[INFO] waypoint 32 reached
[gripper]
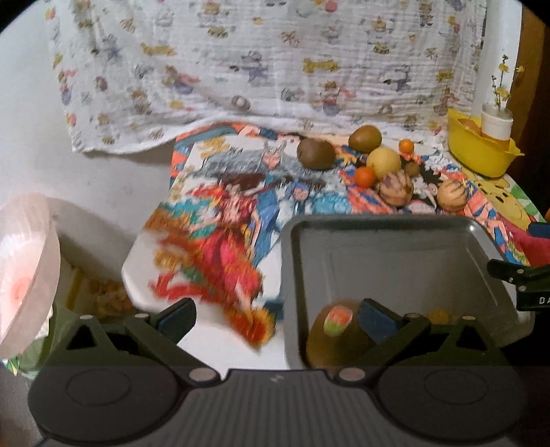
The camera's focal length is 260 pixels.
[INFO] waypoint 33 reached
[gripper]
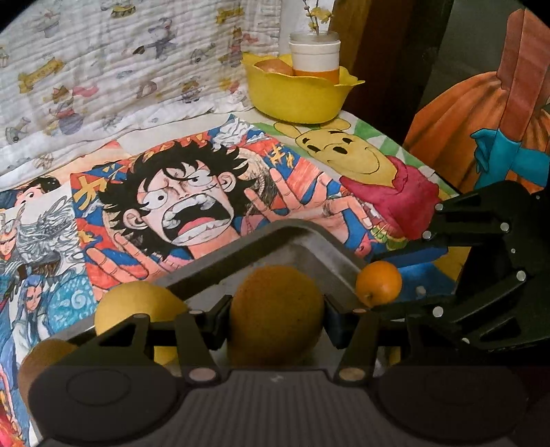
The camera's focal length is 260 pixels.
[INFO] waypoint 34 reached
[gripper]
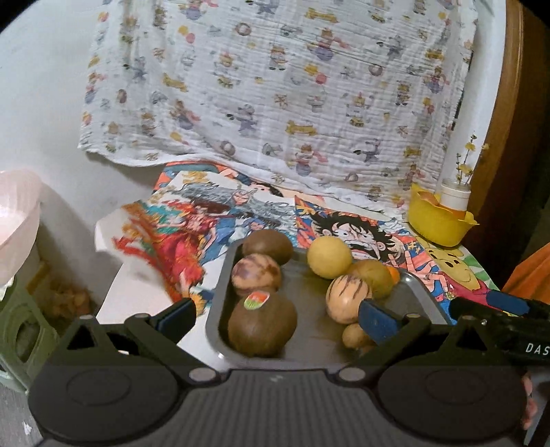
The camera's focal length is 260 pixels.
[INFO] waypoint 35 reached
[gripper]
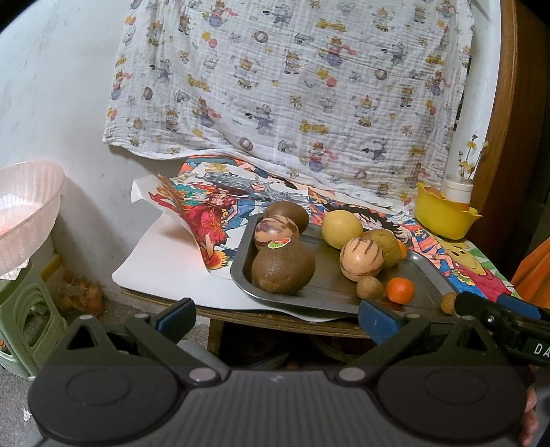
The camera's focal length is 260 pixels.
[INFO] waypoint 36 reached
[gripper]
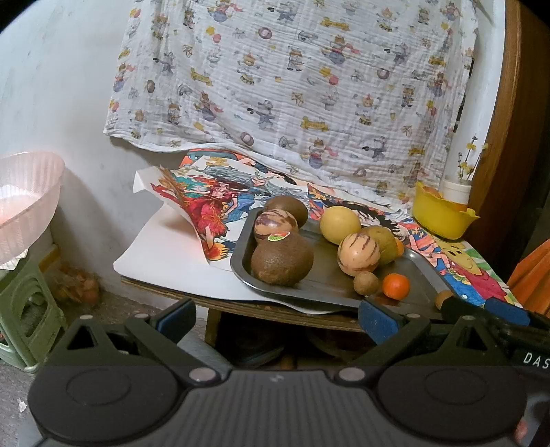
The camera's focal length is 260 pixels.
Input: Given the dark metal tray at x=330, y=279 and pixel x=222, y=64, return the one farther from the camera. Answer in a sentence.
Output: Given the dark metal tray at x=330, y=279 and pixel x=222, y=64, the farther one from the lens is pixel x=222, y=64.
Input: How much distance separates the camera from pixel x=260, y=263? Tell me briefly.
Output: The distance between the lens and pixel x=260, y=263 is 0.225 meters.
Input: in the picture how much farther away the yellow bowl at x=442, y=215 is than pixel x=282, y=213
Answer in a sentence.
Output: The yellow bowl at x=442, y=215 sits deeper in the scene than pixel x=282, y=213, by 0.252 meters.
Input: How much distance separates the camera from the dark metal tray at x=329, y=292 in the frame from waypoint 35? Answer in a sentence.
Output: The camera sees the dark metal tray at x=329, y=292 in the frame from waypoint 35 at a depth of 0.260 meters.
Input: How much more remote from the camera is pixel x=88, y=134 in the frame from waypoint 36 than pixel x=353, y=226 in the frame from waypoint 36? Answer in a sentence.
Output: Along the optical axis, pixel x=88, y=134 in the frame from waypoint 36 is offset behind pixel x=353, y=226 in the frame from waypoint 36 by 0.234 meters.
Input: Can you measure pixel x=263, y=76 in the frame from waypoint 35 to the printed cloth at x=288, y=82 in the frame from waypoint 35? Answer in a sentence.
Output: The estimated distance from the printed cloth at x=288, y=82 in the frame from waypoint 35 to pixel x=263, y=76 in the frame from waypoint 35 is 0.062 meters.
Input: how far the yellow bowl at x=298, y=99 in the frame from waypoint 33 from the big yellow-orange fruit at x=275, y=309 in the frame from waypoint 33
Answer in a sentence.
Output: The actual distance between the yellow bowl at x=298, y=99 in the frame from waypoint 33 and the big yellow-orange fruit at x=275, y=309 in the frame from waypoint 33 is close to 0.343 meters.
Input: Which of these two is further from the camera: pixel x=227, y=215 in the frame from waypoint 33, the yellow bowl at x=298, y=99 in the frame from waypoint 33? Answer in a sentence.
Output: Of the two, pixel x=227, y=215 in the frame from waypoint 33 and the yellow bowl at x=298, y=99 in the frame from waypoint 33, the farther is the yellow bowl at x=298, y=99 in the frame from waypoint 33.
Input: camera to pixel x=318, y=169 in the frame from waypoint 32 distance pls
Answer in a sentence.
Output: Relative to the camera, pixel x=318, y=169 in the frame from waypoint 32 sits at a depth of 0.390 meters.
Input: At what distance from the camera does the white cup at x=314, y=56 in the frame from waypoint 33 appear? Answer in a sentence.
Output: The white cup at x=314, y=56 in the frame from waypoint 33 lies at roughly 0.313 meters from the camera.
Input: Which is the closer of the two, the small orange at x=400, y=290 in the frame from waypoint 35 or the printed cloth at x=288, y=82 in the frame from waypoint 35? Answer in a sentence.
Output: The small orange at x=400, y=290 in the frame from waypoint 35 and the printed cloth at x=288, y=82 in the frame from waypoint 35 differ in depth, and the closer of them is the small orange.
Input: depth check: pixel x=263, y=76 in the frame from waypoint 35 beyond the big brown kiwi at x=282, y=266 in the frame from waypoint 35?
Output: Yes.
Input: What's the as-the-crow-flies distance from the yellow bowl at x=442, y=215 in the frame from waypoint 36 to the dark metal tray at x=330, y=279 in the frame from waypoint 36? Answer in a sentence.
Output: The segment joining the yellow bowl at x=442, y=215 in the frame from waypoint 36 and the dark metal tray at x=330, y=279 in the frame from waypoint 36 has a length of 0.448 meters.
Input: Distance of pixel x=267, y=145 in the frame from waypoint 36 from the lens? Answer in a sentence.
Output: Pixel x=267, y=145 in the frame from waypoint 36 is at a depth of 0.608 meters.
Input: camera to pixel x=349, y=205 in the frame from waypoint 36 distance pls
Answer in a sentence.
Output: As far as I can tell, pixel x=349, y=205 in the frame from waypoint 36 is 0.569 meters from the camera.
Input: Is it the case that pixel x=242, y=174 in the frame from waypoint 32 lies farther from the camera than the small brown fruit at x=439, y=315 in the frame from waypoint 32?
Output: Yes.
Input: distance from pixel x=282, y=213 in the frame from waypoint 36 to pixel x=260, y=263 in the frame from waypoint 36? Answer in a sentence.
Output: The distance of pixel x=282, y=213 in the frame from waypoint 36 from pixel x=260, y=263 in the frame from waypoint 36 is about 0.084 meters.
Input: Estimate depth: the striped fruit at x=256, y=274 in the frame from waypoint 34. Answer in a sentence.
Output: The range from the camera to the striped fruit at x=256, y=274 in the frame from waypoint 34 is 0.243 meters.
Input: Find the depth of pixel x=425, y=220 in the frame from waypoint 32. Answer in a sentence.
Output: From where the picture was taken, pixel x=425, y=220 in the frame from waypoint 32 is about 0.307 meters away.
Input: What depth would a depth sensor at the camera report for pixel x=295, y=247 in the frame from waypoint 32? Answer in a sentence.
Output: Pixel x=295, y=247 in the frame from waypoint 32 is at a depth of 0.277 meters.
